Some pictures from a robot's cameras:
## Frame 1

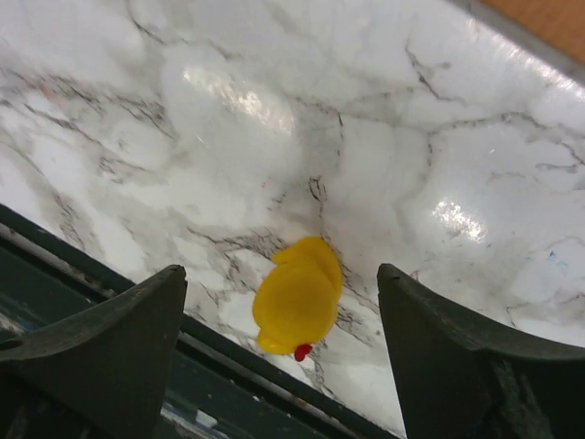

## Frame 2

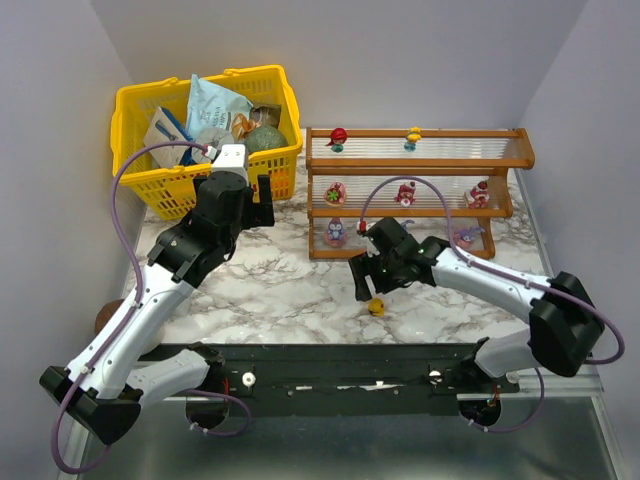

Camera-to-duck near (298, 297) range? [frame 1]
0.170 m
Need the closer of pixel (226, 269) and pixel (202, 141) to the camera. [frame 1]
pixel (202, 141)
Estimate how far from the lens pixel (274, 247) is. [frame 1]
0.213 m
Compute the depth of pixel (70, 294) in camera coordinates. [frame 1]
0.270 m
